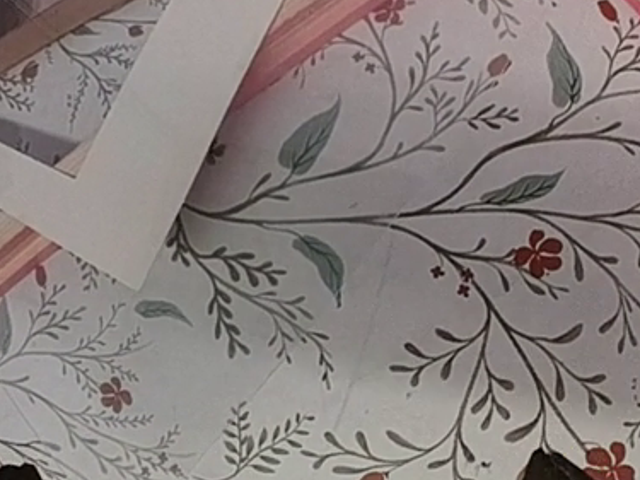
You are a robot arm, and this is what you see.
depth to pixel (593, 154) (centimeters) = 18
pixel (154, 315) depth (centimeters) = 21
depth reading for pixel (451, 323) (centimeters) = 19
pixel (101, 284) distance from viewpoint (centimeters) = 22
est. distance pixel (154, 315) to pixel (9, 139) (centimeters) = 12
distance from camera to pixel (279, 455) (centimeters) = 19
pixel (9, 139) distance from viewpoint (centimeters) = 25
